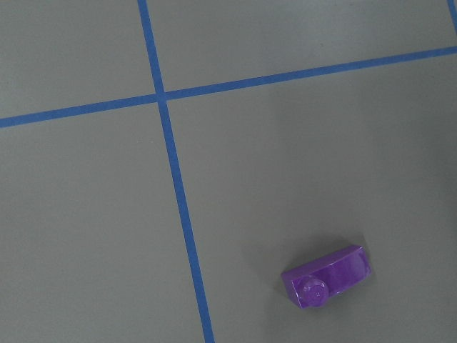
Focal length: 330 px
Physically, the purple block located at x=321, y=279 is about 9.2 cm in length.
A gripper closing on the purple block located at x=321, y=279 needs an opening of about 4.0 cm.
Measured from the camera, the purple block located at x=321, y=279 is 33.9 cm away.
